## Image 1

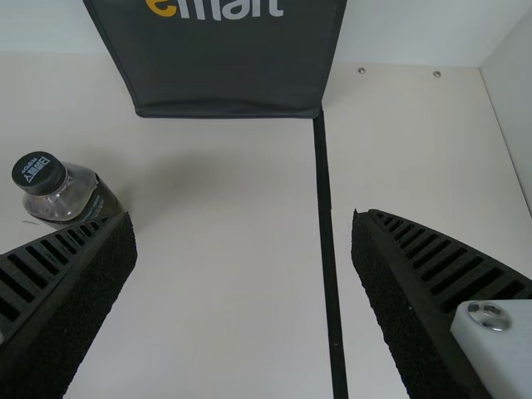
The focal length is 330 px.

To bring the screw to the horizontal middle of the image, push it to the left.
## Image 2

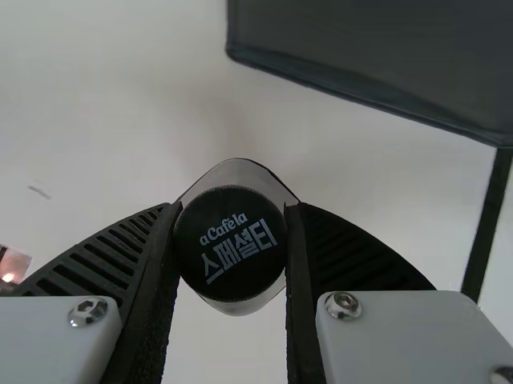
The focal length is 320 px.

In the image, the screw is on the left.
